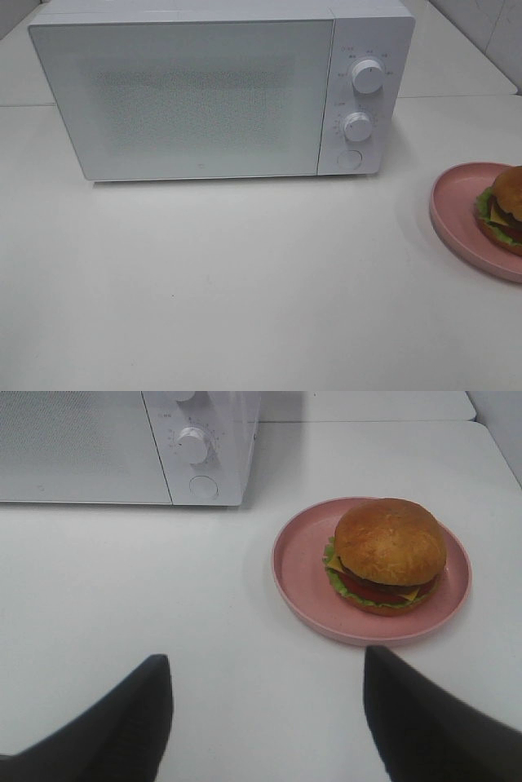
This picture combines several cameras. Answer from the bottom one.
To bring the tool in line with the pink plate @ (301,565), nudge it right.
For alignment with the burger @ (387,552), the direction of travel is right.
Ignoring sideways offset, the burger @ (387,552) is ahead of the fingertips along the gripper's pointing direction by 24 centimetres.
